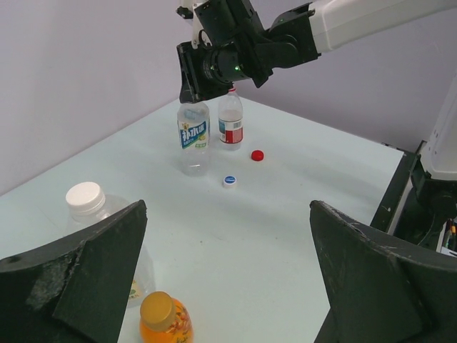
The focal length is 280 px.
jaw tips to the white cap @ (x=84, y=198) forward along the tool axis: 3.9 inches
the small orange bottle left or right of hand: Left
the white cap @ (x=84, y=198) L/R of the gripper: Left
